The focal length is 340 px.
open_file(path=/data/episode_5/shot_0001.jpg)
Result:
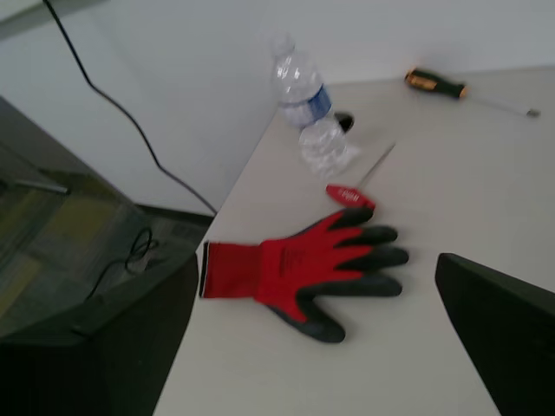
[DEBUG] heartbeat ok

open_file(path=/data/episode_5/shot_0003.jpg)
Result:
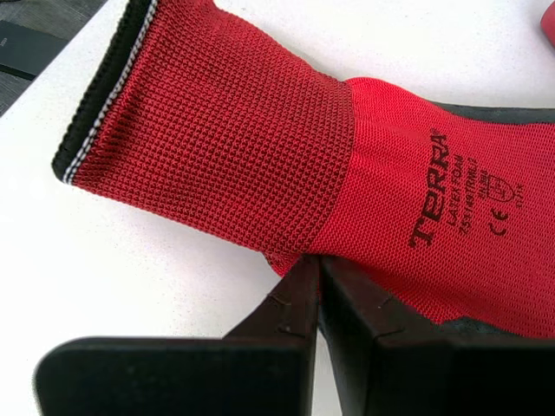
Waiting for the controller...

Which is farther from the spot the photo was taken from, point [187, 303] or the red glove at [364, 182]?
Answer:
point [187, 303]
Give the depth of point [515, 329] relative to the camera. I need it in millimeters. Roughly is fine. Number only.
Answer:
125
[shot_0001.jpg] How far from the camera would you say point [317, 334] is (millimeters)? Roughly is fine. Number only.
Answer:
351
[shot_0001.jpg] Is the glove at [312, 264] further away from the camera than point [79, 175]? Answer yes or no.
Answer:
No.
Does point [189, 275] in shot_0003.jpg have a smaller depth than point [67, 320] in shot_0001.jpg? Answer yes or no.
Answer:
No.
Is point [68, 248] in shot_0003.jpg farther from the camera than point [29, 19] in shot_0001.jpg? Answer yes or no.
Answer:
No.
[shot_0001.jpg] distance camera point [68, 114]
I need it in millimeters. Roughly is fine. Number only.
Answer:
1145
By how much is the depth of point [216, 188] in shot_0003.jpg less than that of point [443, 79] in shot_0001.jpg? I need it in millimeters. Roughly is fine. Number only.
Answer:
380
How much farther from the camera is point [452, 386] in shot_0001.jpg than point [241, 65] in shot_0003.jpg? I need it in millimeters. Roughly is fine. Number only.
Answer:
192
